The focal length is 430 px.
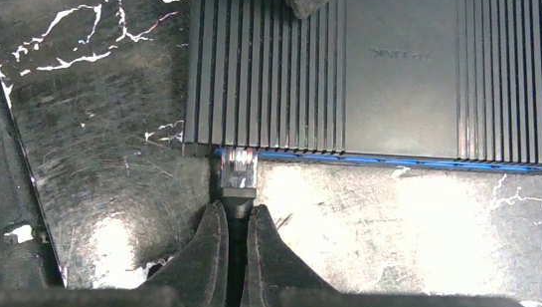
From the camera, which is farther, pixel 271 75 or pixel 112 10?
pixel 112 10

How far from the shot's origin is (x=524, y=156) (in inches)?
5.47

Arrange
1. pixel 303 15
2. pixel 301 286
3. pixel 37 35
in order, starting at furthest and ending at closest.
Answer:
pixel 37 35
pixel 303 15
pixel 301 286

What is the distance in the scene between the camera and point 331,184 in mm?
161

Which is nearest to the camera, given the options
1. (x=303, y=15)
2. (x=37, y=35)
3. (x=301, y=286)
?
(x=301, y=286)

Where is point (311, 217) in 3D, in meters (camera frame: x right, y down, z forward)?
(0.015, 0.023, 0.158)

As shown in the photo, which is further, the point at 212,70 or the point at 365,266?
the point at 365,266

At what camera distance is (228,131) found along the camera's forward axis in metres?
0.131

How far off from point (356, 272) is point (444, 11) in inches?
3.70

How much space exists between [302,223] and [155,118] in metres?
0.065

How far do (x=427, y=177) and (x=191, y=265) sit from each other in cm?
11.0

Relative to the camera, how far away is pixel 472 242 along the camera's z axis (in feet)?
0.551

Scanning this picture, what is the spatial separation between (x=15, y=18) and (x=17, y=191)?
6.2 centimetres

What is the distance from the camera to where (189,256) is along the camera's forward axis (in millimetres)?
96

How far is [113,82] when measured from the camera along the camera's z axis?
0.152 meters

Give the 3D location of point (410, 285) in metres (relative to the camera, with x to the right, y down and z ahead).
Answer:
(0.051, 0.049, 0.162)

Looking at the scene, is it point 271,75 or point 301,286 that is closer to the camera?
point 301,286

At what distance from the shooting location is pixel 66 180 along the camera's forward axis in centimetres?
14.5

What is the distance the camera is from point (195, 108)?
0.433 ft

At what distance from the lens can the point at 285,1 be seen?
13.9 cm

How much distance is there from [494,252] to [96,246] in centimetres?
14.8

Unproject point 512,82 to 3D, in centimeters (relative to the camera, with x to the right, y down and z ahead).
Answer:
(7.6, -2.3, 14.1)

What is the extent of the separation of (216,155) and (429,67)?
7.7 cm
